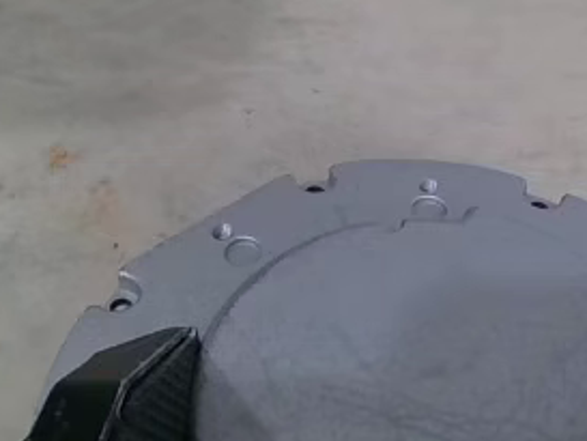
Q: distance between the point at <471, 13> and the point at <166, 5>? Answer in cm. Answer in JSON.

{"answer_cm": 7.6}

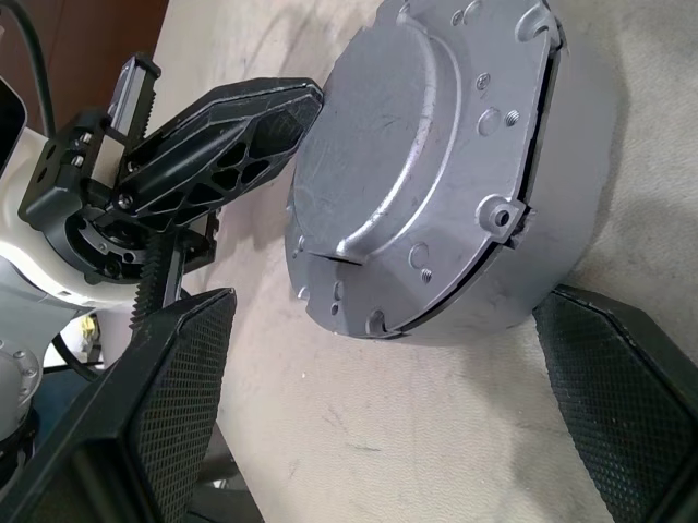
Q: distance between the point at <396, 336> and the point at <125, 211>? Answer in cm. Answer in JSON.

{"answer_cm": 10.0}

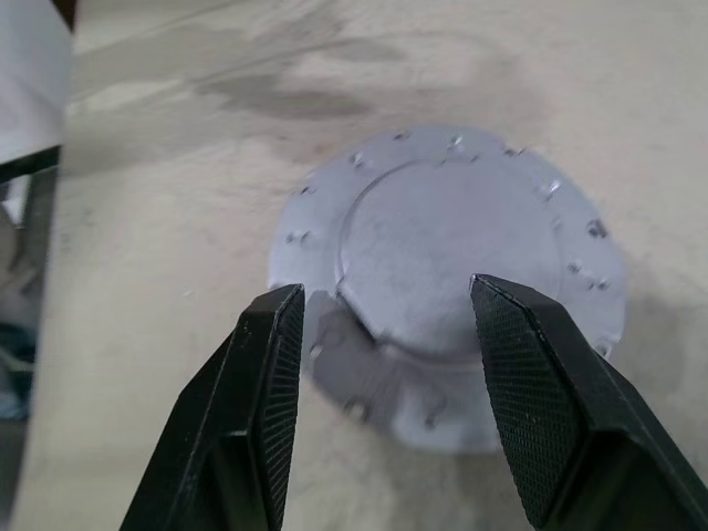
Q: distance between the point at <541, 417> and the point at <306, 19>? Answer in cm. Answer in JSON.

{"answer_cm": 30.8}

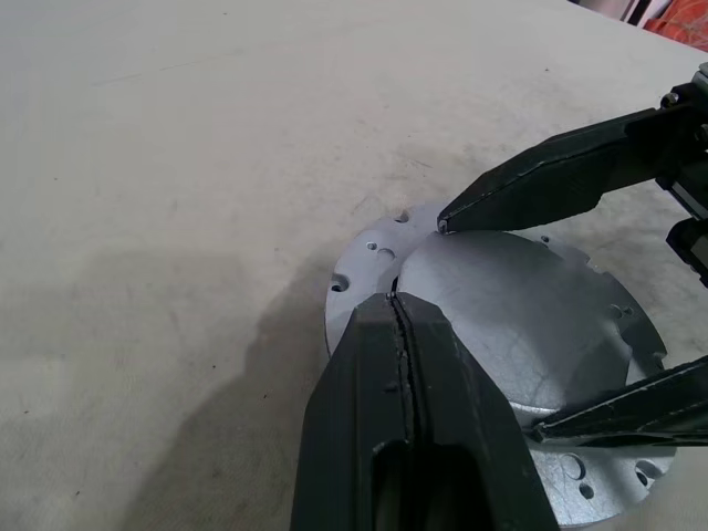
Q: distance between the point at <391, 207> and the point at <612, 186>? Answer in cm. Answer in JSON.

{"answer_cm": 8.7}

